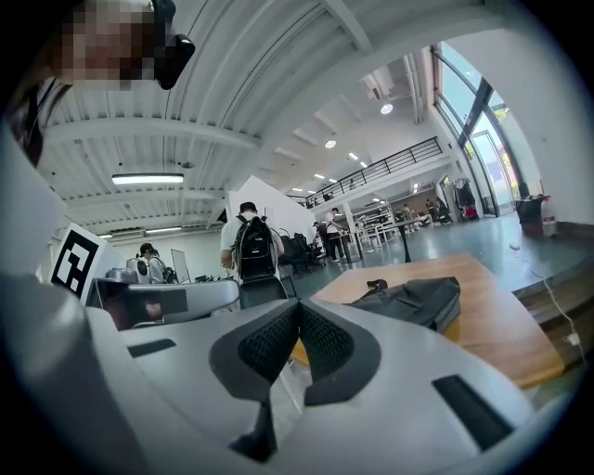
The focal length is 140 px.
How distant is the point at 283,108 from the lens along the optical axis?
4.950ft

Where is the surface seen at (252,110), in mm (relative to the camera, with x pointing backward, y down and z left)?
(-1437, -1605, 610)

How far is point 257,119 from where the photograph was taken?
5.245ft

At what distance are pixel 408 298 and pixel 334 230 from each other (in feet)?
12.15

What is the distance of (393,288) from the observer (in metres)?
0.56

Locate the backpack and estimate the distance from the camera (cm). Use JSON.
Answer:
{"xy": [418, 300], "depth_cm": 41.0}

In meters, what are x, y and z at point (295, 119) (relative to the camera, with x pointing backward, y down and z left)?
(-1.496, -1.455, 0.050)

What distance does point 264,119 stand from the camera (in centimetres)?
163.2

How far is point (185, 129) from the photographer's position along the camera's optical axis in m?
1.17

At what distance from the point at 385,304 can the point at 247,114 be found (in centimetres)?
236.7

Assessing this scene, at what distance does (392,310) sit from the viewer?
0.44 meters

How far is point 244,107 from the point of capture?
1345mm

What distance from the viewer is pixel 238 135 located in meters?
1.70
